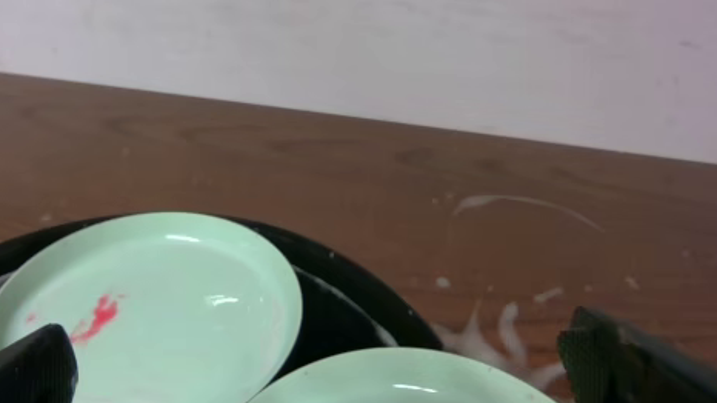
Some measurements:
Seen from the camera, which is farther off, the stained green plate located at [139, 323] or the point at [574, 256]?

The point at [574, 256] is the farther one.

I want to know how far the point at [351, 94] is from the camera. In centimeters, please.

61.3 centimeters or so.

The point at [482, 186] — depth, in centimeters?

It's about 51.6 centimeters away.

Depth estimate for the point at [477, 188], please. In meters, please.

Roughly 0.512 meters from the viewpoint.

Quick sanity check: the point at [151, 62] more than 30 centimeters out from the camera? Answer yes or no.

Yes.

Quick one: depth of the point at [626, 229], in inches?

About 18.8 inches.

